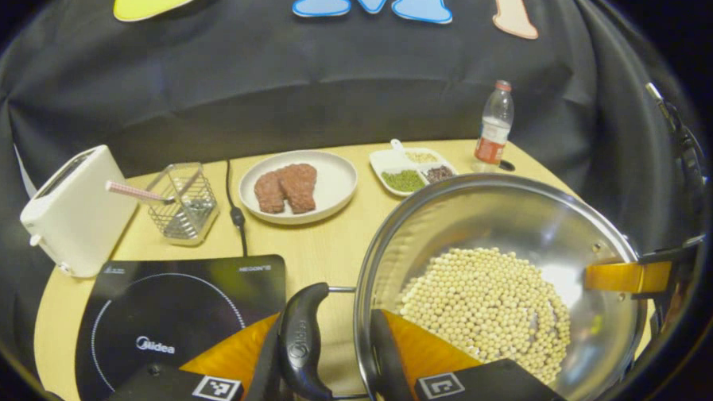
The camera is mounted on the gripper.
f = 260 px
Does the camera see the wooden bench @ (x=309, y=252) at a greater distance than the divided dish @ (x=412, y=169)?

No

